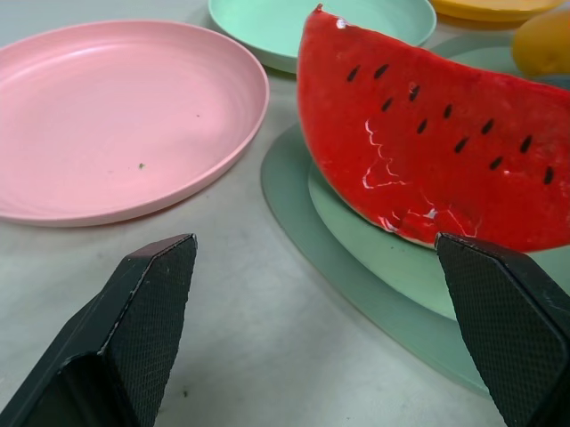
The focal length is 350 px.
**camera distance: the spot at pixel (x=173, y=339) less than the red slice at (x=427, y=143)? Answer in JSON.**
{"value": true}

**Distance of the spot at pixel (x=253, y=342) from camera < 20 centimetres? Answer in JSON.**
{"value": true}

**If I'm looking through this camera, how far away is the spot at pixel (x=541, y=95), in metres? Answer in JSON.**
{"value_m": 0.122}

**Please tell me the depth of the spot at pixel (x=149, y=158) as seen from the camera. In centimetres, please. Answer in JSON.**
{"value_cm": 20.9}

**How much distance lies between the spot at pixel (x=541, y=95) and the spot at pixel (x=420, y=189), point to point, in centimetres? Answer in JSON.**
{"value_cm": 5.4}

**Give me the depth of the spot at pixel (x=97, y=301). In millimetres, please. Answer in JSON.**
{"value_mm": 65}

